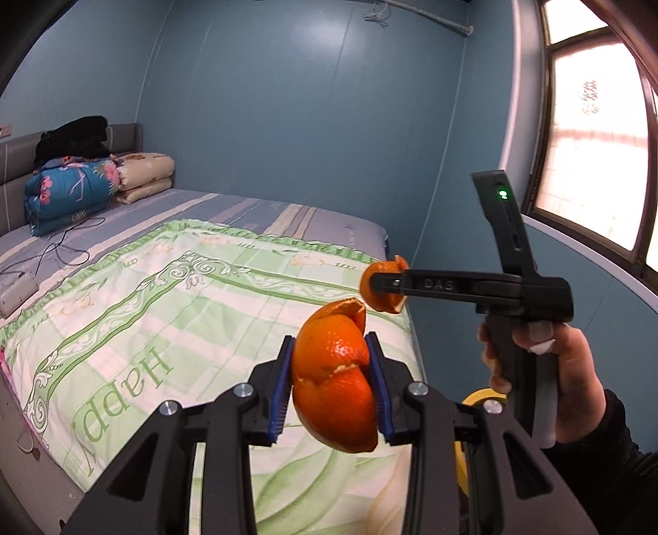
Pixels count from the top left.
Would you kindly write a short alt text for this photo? Two black grippers hold orange pieces in front of a bed.
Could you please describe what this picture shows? In a bedroom with blue walls, a black gripper in the foreground holds a torn orange item that looks like citrus peel, while a hand on the right holds another black gripper with a similar orange piece, in front of a bed with a green and white cover.
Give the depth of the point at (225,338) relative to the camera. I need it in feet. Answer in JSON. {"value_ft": 1.5}
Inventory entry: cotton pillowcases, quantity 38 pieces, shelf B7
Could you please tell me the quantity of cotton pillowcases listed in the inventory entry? The entry lists 38 pieces.
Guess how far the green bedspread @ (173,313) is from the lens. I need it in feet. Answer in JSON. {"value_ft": 1.6}
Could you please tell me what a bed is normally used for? Sleeping and resting
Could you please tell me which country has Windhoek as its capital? Namibia
